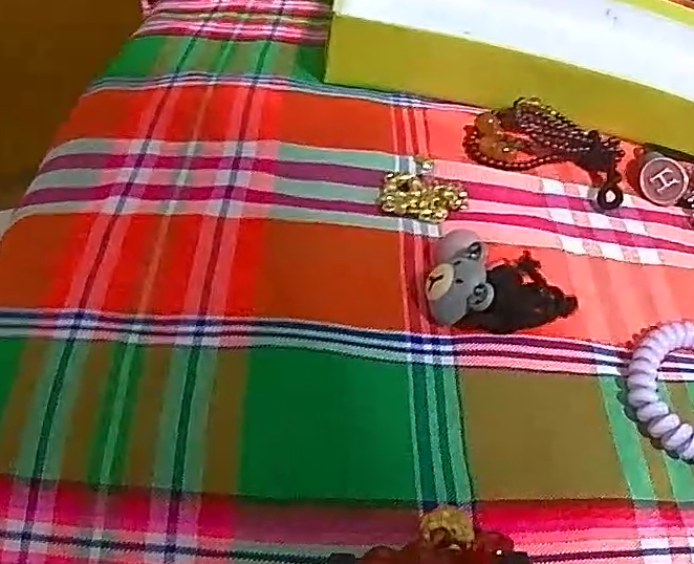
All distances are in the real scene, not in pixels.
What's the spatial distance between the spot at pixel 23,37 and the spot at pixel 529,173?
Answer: 75.8 centimetres.
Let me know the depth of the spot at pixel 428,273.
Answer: 20.2 centimetres.
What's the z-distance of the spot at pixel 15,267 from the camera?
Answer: 18.9 centimetres.
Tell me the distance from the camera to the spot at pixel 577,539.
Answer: 14.2 centimetres.
